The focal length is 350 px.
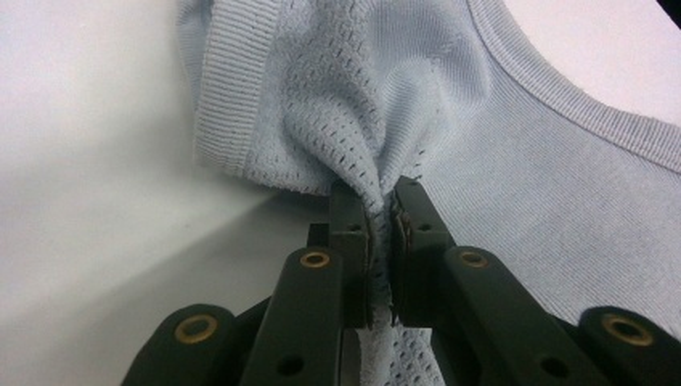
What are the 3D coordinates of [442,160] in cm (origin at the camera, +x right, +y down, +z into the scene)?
(4.7, -1.6, 16.2)

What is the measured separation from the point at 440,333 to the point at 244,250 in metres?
0.065

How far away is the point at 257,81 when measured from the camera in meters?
0.094

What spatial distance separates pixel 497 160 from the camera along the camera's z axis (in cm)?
17.1

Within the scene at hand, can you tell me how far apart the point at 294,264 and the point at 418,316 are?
0.033 meters

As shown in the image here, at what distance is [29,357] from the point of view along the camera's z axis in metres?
0.086

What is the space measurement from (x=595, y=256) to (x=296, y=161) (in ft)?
0.514

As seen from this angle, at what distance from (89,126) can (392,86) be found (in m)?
0.101

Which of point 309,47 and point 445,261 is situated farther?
point 309,47

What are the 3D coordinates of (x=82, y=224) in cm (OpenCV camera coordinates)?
(-7.4, 0.9, 9.9)

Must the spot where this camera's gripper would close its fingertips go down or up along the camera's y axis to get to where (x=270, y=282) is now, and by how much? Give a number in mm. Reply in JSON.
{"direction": "down", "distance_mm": 21}

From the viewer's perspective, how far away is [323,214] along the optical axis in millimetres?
108

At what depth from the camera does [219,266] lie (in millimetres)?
107

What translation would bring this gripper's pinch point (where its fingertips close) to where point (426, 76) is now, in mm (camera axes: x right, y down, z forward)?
(25, -55, 29)

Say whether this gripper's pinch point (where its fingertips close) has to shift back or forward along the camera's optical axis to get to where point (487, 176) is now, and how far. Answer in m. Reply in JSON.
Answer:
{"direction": "forward", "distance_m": 0.054}

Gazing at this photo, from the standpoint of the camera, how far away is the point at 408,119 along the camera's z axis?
0.391ft

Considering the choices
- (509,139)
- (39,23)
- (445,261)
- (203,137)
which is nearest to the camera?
(445,261)

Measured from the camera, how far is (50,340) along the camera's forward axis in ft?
0.289

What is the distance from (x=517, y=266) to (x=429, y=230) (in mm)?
103

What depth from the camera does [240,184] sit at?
0.104 metres

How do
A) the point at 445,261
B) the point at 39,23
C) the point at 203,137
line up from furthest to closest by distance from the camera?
the point at 39,23 > the point at 203,137 > the point at 445,261

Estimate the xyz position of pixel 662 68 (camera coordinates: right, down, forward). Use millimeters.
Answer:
(225, -88, 243)

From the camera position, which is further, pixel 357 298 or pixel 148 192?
pixel 148 192

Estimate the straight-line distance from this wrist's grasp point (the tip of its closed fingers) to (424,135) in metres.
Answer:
0.045

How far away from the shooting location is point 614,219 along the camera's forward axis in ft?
0.572

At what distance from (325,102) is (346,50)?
0.015 meters
